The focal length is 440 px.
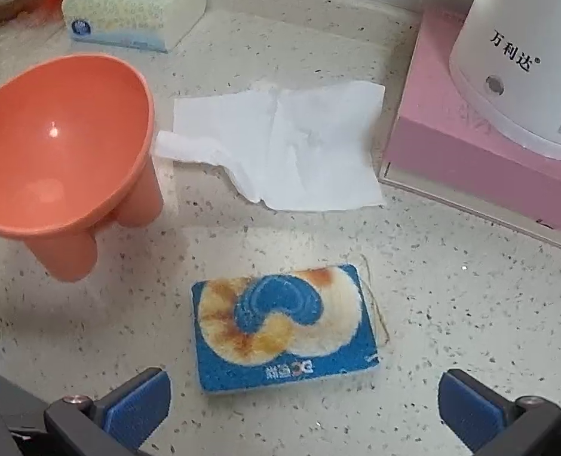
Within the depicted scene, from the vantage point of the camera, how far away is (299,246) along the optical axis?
30.8cm

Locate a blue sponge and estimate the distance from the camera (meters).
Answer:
(285,327), 0.265 meters

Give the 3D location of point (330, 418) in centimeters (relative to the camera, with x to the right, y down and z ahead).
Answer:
(2.9, 11.2, 24.7)

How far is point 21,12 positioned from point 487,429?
0.634 m

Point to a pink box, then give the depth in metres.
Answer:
[542, 198], 0.282 metres

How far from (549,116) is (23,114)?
0.366 meters

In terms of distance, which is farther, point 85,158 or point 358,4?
point 358,4

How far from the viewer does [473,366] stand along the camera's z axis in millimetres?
264

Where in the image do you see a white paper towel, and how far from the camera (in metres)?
[285, 144], 0.356 metres

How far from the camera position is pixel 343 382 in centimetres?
25.8

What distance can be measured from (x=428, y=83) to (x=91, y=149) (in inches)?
9.73

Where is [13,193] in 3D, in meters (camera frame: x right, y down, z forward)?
(-0.188, -0.028, 0.275)

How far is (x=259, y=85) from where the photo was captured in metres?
0.395

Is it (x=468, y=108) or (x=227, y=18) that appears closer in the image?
(x=468, y=108)

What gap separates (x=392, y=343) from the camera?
272 millimetres

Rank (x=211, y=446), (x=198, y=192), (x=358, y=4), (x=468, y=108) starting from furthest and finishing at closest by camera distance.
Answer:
1. (x=358, y=4)
2. (x=198, y=192)
3. (x=468, y=108)
4. (x=211, y=446)

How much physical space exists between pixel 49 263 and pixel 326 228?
7.63 inches

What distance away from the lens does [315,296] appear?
277 mm

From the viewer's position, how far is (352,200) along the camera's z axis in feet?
1.081

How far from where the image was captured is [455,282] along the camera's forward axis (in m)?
0.297
